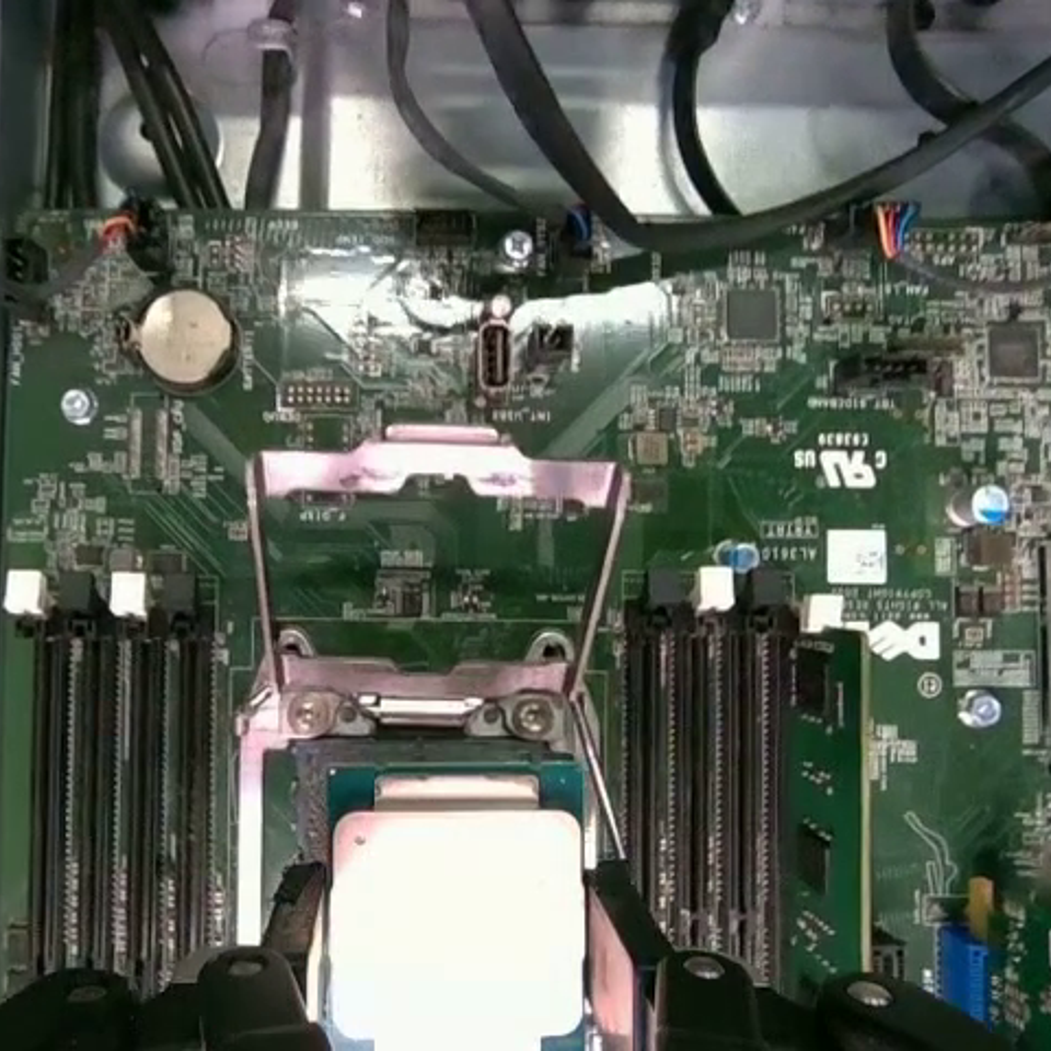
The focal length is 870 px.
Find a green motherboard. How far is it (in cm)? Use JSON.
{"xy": [835, 743], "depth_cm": 16.1}
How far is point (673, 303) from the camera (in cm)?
19.0
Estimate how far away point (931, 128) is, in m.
0.205
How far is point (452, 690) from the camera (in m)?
0.180
